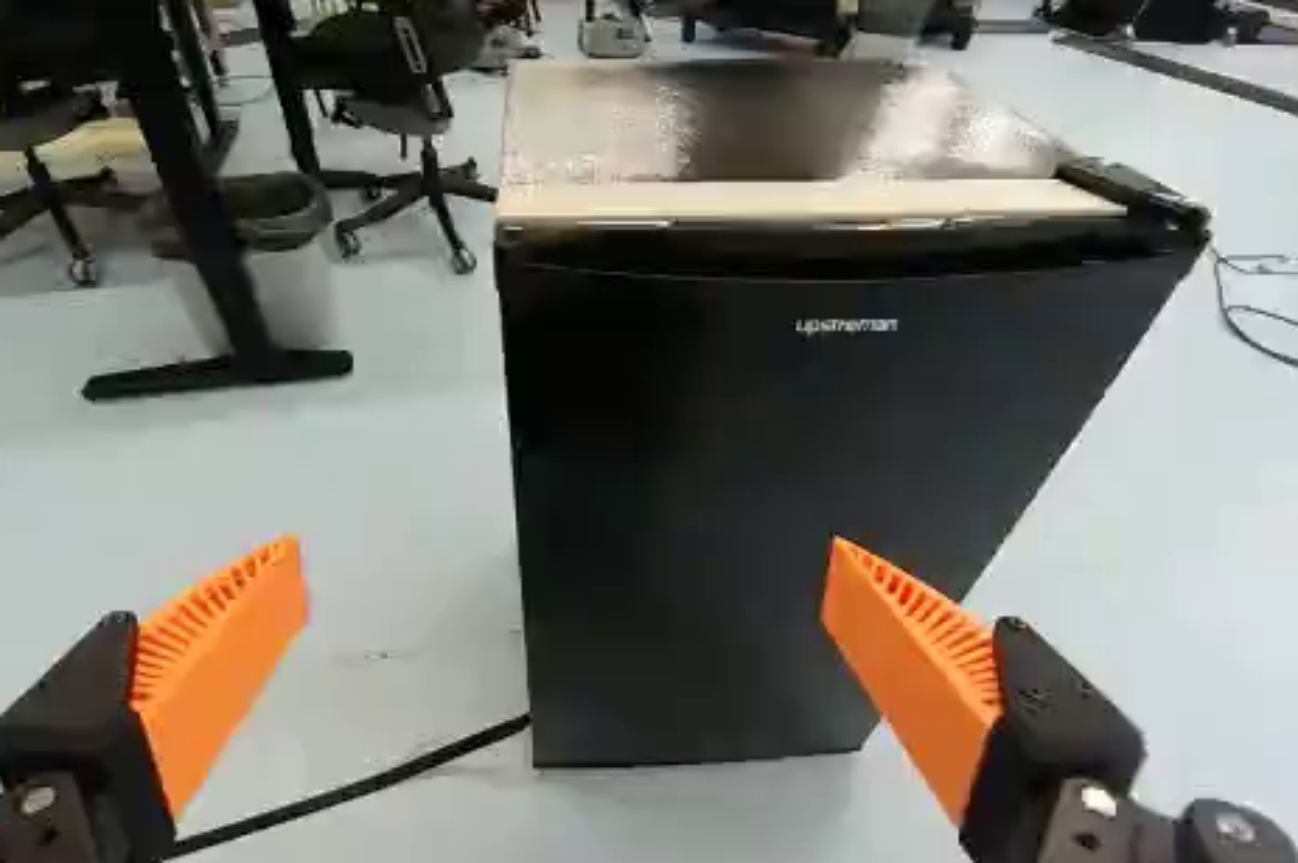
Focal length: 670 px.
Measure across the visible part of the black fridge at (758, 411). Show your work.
Actual size ≈ 45.1 cm
Endpoints: (511, 416), (1094, 405)
Size in pixels = √((1094 - 511)² + (416 - 405)²) = 583 px
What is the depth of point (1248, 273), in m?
2.04
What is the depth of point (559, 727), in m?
0.83
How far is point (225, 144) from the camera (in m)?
2.75
